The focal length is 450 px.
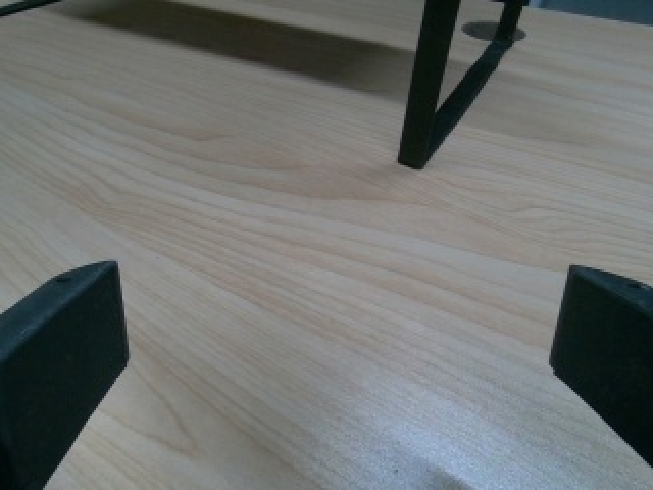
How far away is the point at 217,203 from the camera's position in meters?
0.198

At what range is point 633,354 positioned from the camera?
0.076 meters

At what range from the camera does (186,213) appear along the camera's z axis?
19.2 centimetres

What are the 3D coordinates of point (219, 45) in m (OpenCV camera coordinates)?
(-0.083, -0.154, 0.338)

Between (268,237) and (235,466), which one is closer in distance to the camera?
(235,466)

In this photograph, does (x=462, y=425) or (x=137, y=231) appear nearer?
(x=462, y=425)

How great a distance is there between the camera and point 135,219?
0.187m

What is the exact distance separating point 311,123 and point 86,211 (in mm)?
129

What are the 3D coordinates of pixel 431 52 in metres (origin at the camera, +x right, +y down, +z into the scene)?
(0.043, -0.079, 0.184)

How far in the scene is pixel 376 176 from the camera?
22.0cm

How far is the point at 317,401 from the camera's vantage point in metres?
0.133

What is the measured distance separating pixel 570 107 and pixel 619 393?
25.8 cm

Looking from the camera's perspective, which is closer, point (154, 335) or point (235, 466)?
point (235, 466)

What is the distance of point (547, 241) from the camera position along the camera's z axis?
192mm

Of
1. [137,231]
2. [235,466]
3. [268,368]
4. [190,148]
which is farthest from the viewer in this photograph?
[190,148]

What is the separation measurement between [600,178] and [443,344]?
0.142 metres

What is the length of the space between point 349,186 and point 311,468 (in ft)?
0.425

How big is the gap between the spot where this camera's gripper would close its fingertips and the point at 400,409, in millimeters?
51

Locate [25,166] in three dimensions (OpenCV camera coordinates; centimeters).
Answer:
(-15.0, -3.9, 21.1)

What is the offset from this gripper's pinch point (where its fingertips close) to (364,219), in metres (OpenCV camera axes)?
(0.015, -0.018, 0.083)

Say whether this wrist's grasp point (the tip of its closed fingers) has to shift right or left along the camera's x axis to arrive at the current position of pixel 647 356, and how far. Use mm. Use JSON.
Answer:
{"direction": "right", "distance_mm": 50}

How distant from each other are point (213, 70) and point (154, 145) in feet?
0.335

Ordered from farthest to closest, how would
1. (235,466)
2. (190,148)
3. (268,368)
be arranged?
(190,148)
(268,368)
(235,466)

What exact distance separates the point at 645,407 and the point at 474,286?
9.6cm

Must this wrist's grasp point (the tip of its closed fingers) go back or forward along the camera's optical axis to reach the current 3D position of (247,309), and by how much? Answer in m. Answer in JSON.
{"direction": "forward", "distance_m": 0.043}

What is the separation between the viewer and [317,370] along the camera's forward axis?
0.140 meters

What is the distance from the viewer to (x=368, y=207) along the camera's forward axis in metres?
0.202
